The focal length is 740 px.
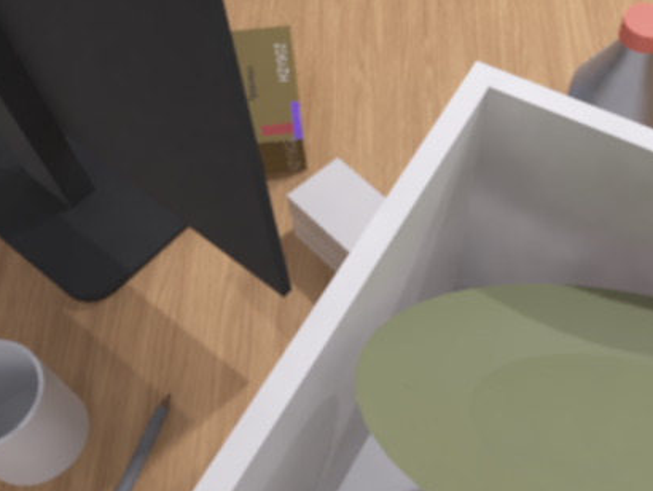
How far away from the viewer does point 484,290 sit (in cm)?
40.9

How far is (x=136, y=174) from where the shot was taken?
54.0 cm

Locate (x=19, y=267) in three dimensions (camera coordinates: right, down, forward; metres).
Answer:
(-0.246, 0.019, 0.627)

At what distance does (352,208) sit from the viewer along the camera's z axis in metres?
0.569

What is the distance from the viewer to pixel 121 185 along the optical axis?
65.1cm

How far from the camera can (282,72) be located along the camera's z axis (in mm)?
667

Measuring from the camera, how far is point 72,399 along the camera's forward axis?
1.737 ft

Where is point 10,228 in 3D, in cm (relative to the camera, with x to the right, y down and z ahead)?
(-25.6, -1.2, 63.5)

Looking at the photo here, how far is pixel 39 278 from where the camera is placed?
62.0 centimetres

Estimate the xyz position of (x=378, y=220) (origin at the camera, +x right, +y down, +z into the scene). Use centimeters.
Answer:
(2.6, -1.2, 36.2)

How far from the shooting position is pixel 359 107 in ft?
2.280

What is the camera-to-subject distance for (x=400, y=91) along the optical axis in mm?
702
